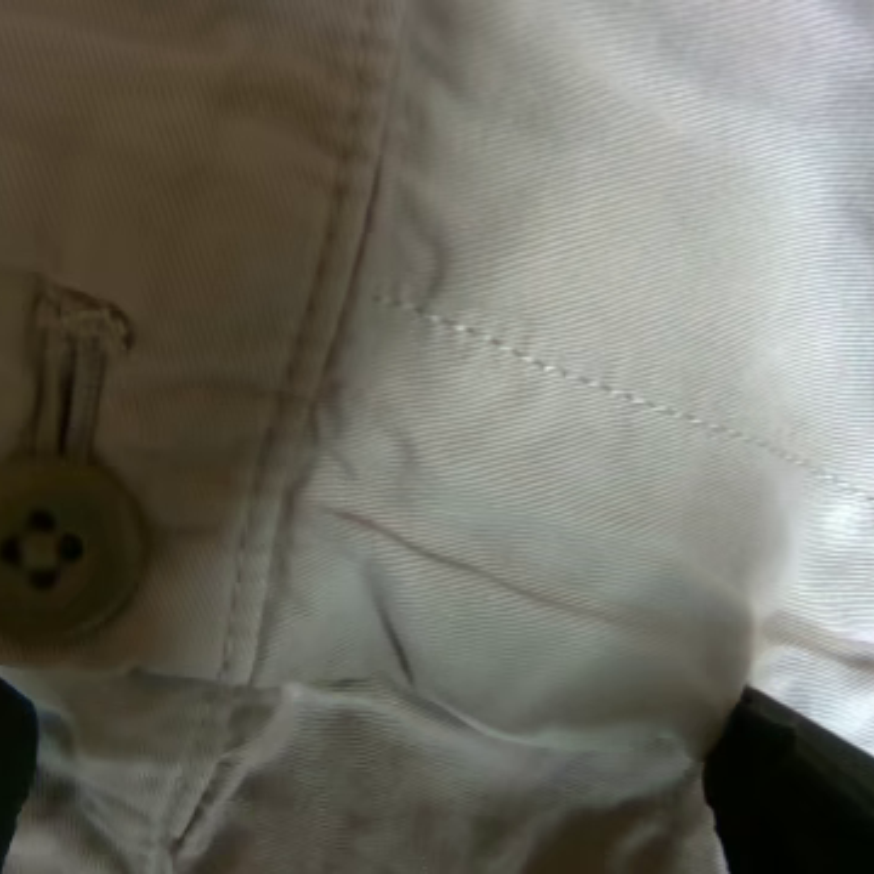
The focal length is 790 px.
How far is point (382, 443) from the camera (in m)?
0.088
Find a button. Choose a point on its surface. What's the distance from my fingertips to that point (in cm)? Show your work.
Where the fingertips would meet: at (366, 718), depth ≈ 9.5 cm
Button: at (40, 523), depth ≈ 8.7 cm
Forward = object depth - fingertip depth = 8.7 - 9.5 = -0.8 cm
Right of the fingertips ≈ -3.6 cm
Down from the fingertips ≈ -2.4 cm
Straight-line distance = √(forward² + right² + down²) = √((-0.8)² + (-3.6)² + (-2.4)²) = 4.4 cm
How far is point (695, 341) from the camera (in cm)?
9.2
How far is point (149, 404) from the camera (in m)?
0.087
